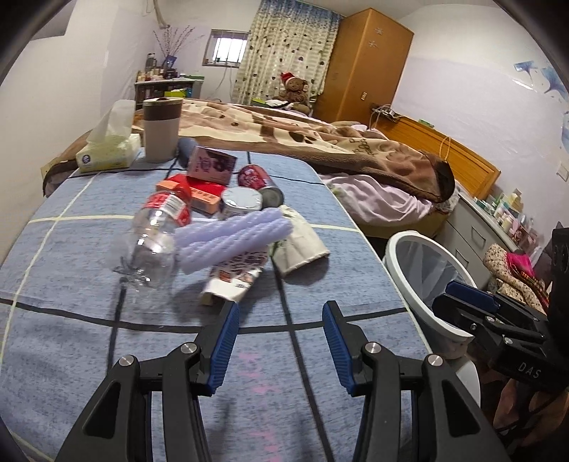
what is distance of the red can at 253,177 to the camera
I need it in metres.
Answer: 0.299 m
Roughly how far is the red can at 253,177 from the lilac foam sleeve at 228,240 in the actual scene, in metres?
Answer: 0.153 m
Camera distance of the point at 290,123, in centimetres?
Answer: 118.4 cm
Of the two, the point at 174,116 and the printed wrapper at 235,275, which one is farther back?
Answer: the point at 174,116
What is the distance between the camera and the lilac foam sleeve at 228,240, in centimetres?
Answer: 18.0 cm
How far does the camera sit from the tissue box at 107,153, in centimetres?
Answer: 29.6 cm
